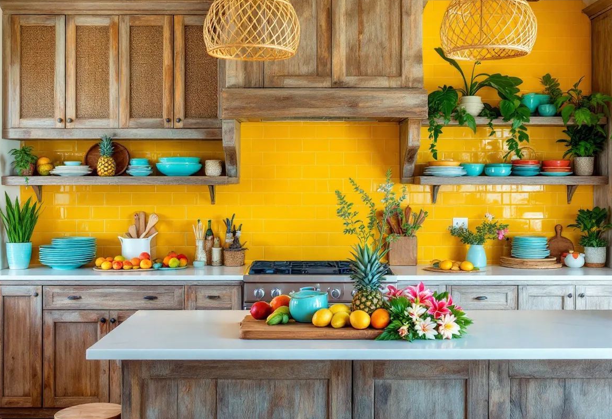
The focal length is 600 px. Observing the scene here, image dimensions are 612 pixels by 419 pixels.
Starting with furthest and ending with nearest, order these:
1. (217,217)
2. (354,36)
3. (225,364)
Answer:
(217,217) → (354,36) → (225,364)

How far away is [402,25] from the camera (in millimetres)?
4056

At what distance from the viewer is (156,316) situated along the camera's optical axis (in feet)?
9.16

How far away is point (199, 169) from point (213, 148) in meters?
0.28

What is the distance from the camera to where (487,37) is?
2408mm

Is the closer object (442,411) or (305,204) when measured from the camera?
(442,411)

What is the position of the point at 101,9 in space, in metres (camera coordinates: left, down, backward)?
(1.50, -1.47, -4.40)

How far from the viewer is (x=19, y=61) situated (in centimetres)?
442

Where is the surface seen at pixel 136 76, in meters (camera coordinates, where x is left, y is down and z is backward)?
(1.26, -0.99, -4.44)

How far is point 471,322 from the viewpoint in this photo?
94.6 inches

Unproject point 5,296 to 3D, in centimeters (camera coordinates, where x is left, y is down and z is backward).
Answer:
(209, 61, -414)

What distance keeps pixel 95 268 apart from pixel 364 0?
108 inches

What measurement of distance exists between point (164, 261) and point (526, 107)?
2.96 metres

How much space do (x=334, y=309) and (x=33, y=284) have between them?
2.60m

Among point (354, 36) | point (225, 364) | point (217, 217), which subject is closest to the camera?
point (225, 364)

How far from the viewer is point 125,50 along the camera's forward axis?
4.43 m

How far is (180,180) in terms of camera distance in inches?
175

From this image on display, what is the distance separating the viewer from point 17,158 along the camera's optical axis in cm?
447

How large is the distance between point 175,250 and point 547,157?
3.11 m

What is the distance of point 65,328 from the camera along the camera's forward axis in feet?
13.6

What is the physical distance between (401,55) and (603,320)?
85.1 inches

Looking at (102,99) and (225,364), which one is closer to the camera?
(225,364)

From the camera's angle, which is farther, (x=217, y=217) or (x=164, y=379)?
(x=217, y=217)
